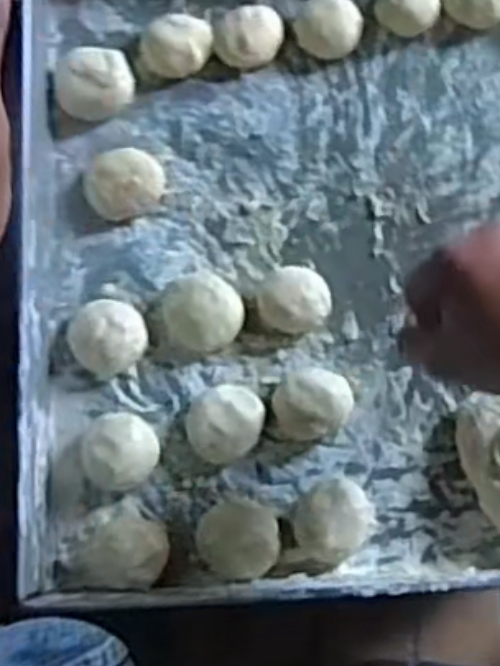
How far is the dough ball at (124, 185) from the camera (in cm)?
64.8
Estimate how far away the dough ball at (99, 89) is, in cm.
66.7
